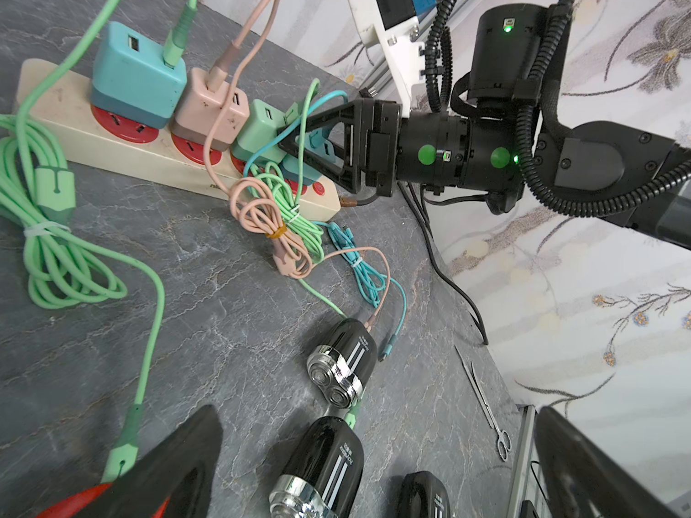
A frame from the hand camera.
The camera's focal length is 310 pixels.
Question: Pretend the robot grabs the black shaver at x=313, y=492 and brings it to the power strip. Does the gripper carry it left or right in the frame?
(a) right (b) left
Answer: b

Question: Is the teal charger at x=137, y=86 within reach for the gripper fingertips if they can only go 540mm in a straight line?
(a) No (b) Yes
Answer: b

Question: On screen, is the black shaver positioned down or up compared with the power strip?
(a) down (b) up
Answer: a

